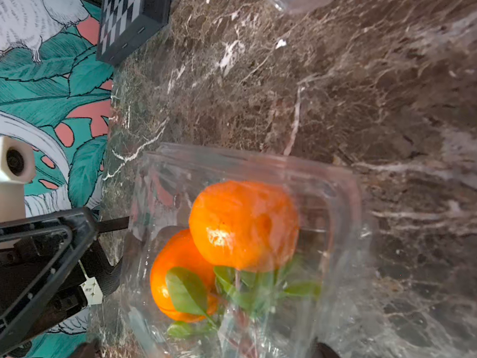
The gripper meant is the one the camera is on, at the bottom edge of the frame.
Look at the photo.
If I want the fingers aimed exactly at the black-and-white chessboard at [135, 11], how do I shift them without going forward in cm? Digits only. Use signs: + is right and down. (-9.0, -12.8)
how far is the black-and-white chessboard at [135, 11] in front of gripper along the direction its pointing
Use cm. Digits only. 37.7
